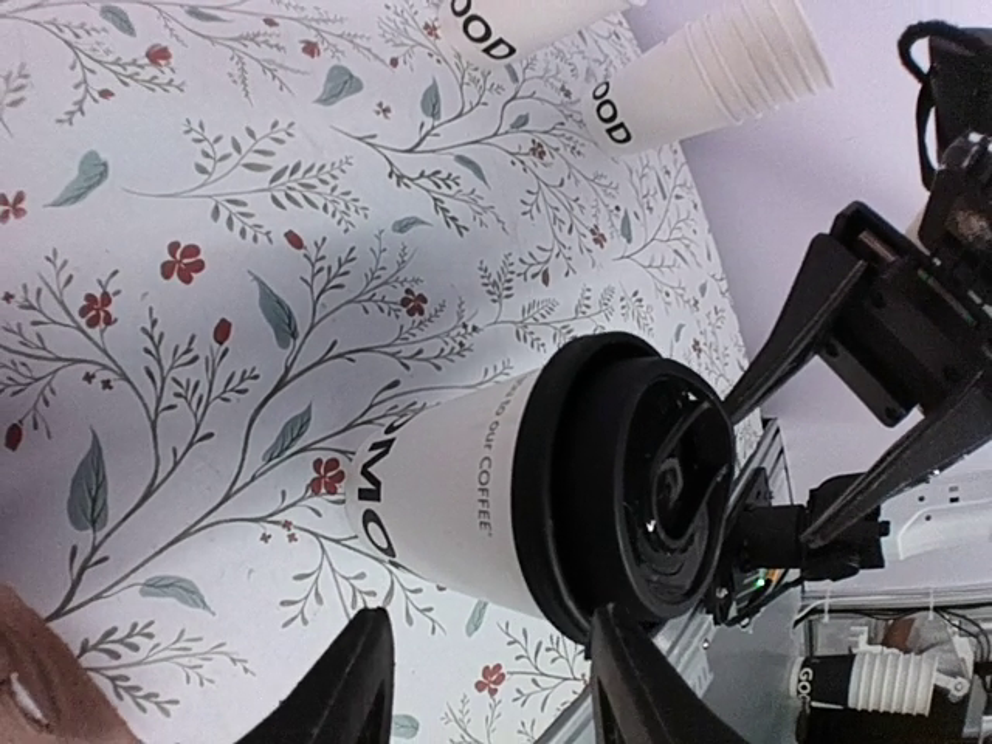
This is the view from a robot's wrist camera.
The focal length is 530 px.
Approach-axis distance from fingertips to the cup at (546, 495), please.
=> 1.0 in.
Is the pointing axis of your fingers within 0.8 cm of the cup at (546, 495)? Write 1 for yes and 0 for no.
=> 0
